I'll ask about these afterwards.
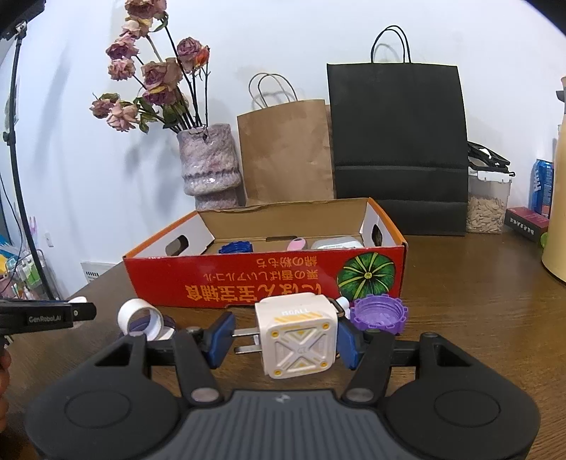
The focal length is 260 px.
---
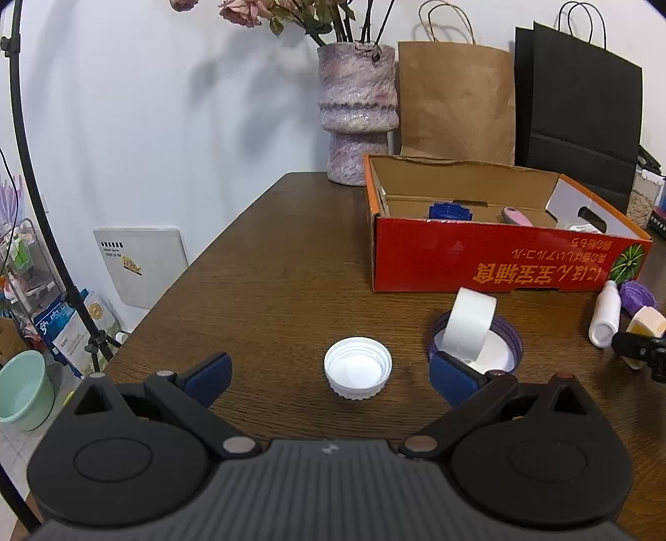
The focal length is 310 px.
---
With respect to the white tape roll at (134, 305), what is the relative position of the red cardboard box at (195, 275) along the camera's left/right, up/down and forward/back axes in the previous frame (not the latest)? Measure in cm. 5.0 right, 2.8 up, 5.3 forward
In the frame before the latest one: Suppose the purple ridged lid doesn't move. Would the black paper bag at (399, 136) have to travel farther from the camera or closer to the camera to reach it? closer
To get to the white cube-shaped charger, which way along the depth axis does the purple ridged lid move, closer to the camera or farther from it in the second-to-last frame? closer
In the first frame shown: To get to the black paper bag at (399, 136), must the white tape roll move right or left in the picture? right
